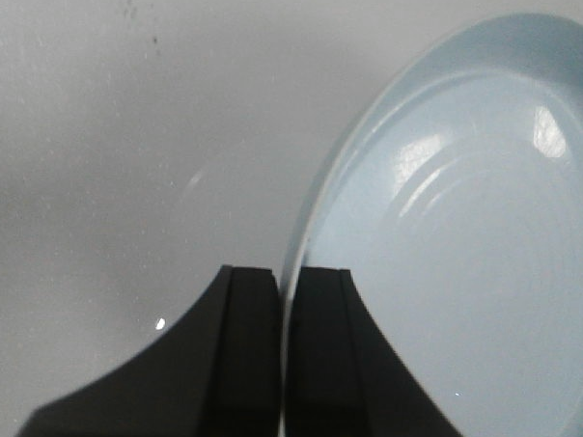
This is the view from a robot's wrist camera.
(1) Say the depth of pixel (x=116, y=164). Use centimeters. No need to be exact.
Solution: 20
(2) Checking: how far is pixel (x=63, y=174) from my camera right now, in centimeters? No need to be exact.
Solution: 19
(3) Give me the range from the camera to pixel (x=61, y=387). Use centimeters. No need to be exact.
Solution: 19
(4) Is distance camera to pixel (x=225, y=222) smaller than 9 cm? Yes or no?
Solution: no
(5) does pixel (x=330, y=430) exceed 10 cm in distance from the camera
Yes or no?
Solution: no
